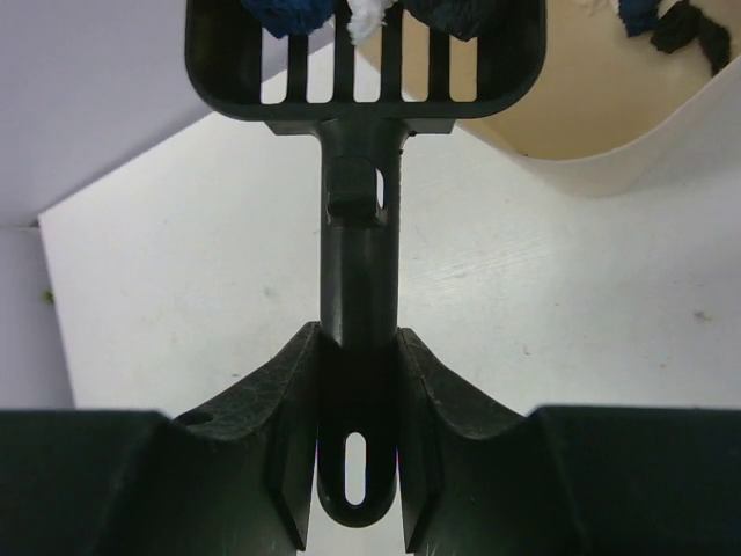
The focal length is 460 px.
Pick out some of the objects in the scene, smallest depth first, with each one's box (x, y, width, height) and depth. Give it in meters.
- black fabric clump: [699, 15, 33, 60]; 0.357 m
- black fabric clump: [651, 0, 52, 54]; 0.367 m
- beige bin: [404, 0, 337, 196]; 0.401 m

